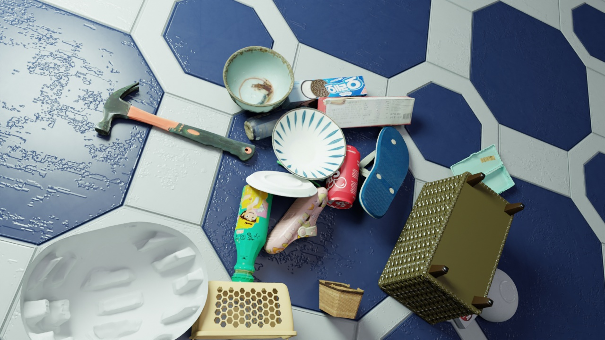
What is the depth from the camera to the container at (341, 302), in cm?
92.2
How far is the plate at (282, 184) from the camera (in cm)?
94.2
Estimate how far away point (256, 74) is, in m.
0.97
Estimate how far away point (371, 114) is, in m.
1.09
